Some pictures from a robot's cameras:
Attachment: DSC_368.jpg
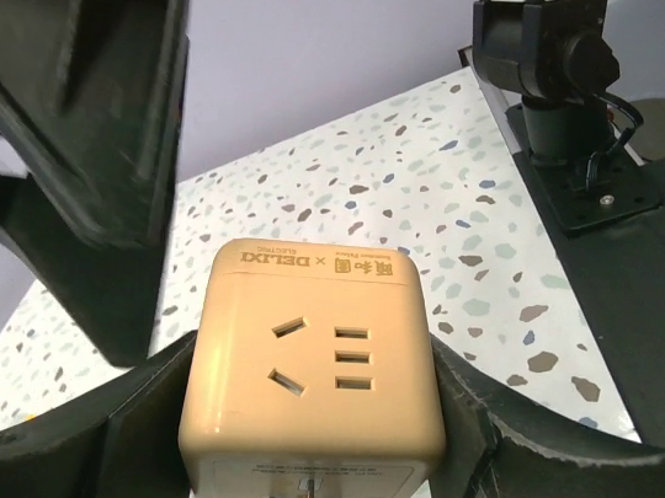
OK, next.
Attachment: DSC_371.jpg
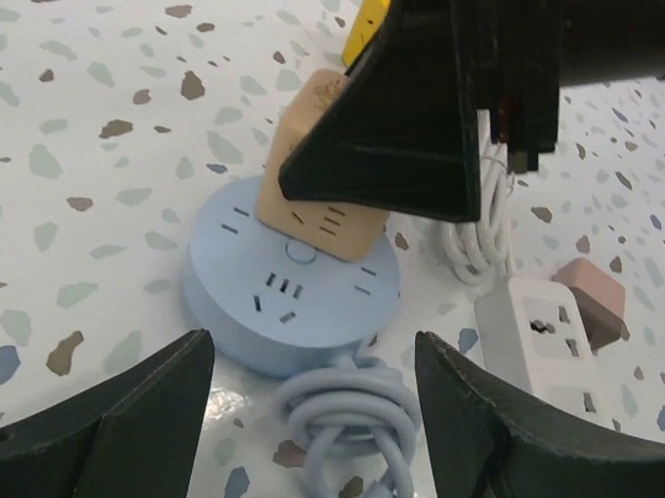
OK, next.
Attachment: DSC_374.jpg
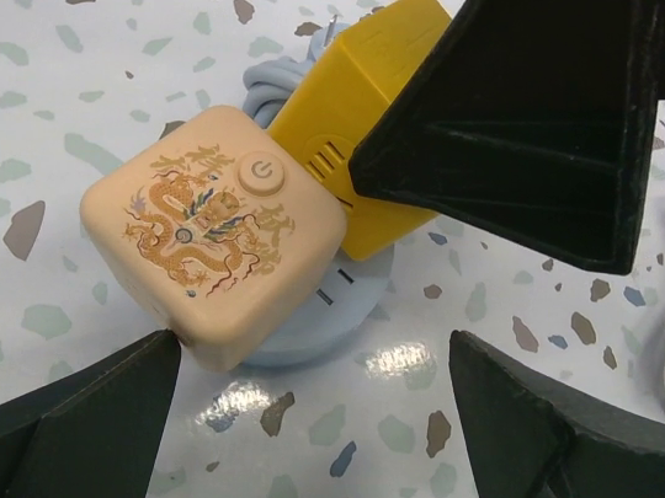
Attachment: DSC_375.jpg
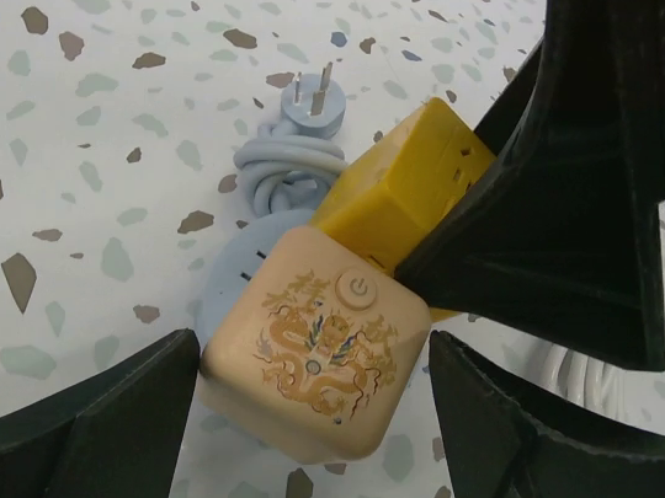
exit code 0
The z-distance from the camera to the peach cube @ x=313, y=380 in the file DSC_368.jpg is 10.1 cm.
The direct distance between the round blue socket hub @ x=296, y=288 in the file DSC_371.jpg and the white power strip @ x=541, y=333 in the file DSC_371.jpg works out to 14.1 cm.
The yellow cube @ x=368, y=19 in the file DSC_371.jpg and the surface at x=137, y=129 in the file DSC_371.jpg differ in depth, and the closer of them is the surface at x=137, y=129 in the file DSC_371.jpg.
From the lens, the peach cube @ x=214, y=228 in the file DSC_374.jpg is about 12.6 cm away.
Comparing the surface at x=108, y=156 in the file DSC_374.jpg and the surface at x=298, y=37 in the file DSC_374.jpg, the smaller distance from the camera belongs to the surface at x=108, y=156 in the file DSC_374.jpg.
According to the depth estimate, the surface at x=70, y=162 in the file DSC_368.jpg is 10.1 cm from the camera.
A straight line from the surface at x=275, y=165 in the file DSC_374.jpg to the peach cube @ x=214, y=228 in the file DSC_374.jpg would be 2.5 cm long.
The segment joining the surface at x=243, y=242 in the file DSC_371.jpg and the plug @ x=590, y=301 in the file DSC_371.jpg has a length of 21.4 cm.
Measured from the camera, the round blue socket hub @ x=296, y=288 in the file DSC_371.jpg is 20.3 cm away.
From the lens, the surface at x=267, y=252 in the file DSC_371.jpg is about 20.8 cm away.
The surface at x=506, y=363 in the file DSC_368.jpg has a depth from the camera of 31.6 cm.
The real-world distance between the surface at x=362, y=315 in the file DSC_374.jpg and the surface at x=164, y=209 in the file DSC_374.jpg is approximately 9.7 cm.
